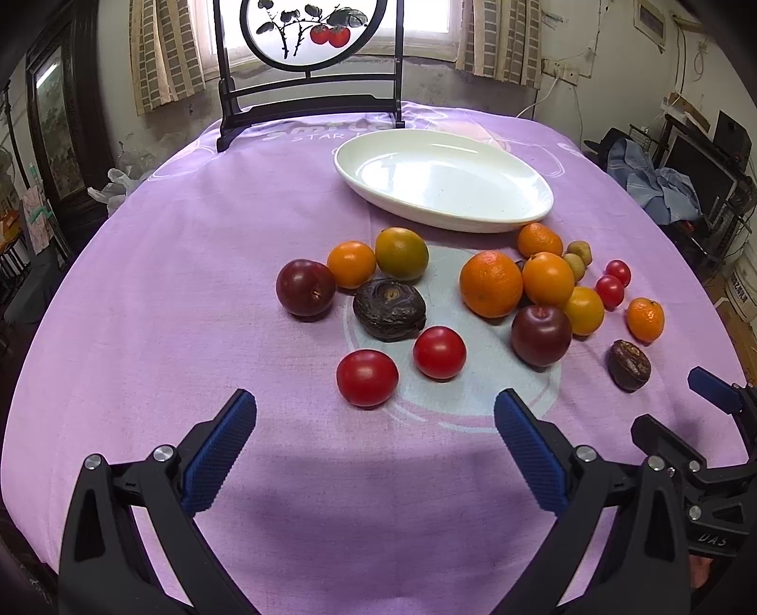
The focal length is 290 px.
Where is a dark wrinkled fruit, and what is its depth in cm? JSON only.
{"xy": [390, 308], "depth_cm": 17.7}
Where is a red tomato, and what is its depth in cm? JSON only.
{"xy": [366, 374], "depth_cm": 14.4}
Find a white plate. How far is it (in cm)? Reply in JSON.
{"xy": [432, 178], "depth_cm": 32.1}
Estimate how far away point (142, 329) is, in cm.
18.5
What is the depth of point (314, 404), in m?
0.158
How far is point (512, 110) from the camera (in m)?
0.909
